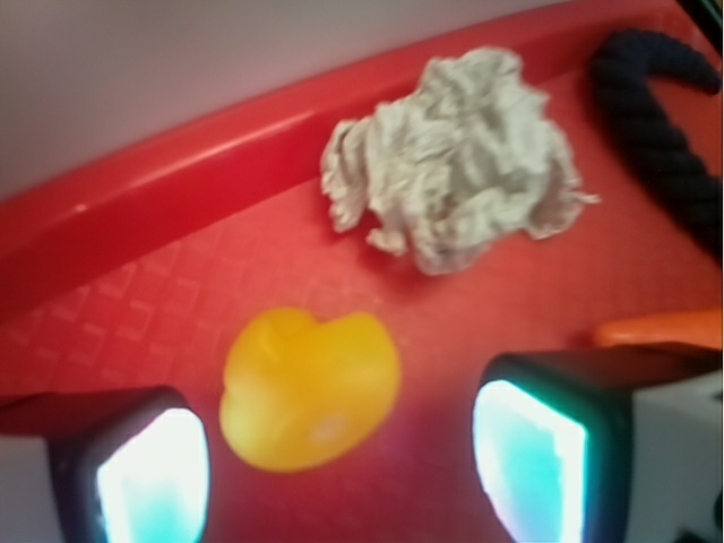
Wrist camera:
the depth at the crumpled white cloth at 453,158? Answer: Roughly 7.2 cm from the viewpoint.
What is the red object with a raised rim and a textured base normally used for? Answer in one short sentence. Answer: It is used for holding or carrying things.
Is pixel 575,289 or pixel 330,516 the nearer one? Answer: Closer: pixel 330,516
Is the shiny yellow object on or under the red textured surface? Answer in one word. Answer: On
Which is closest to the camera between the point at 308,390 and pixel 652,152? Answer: The point at 308,390 is closer.
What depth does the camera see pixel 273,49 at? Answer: It's roughly 8.2 cm from the lens.
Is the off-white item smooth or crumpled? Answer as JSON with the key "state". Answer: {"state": "crumpled"}
